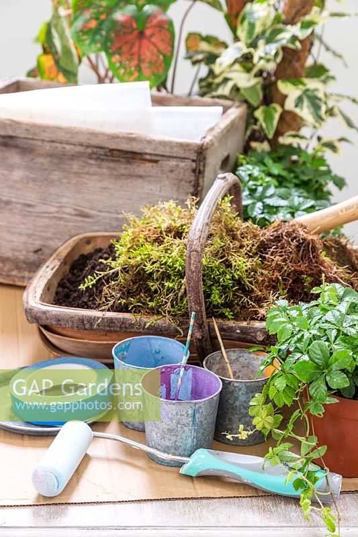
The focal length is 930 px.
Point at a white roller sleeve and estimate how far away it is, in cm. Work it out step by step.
Position in the image: (62, 458)
Edges: (39, 493), (84, 423)
Size in the image = sqrt((84 - 39)^2 + (493 - 423)^2) = 83 px
Physical size: about 8.3 cm
Distance = focal length * physical size / size in the image = 930 * 8.3 / 83 = 93.0 cm
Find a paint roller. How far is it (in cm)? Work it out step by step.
Position in the image: (193, 464)
Edges: (46, 454), (341, 480)
Size in the image = sqrt((341 - 46)^2 + (480 - 454)^2) = 296 px
Physical size: about 29.9 cm
Distance = focal length * physical size / size in the image = 930 * 29.9 / 296 = 93.9 cm
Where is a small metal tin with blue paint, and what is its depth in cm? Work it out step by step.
Position in the image: (182, 412)
Edges: (172, 464), (187, 365)
Size in the image = sqrt((187 - 172)^2 + (464 - 365)^2) = 100 px
Physical size: about 10.4 cm
Distance = focal length * physical size / size in the image = 930 * 10.4 / 100 = 96.7 cm
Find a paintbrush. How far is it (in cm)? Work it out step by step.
Position in the image: (185, 356)
Edges: (175, 400), (194, 312)
Size in the image = sqrt((194 - 175)^2 + (400 - 312)^2) = 90 px
Physical size: about 9.6 cm
Distance = focal length * physical size / size in the image = 930 * 9.6 / 90 = 99.2 cm
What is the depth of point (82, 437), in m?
0.959
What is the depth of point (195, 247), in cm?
97.9
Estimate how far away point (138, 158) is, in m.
1.235
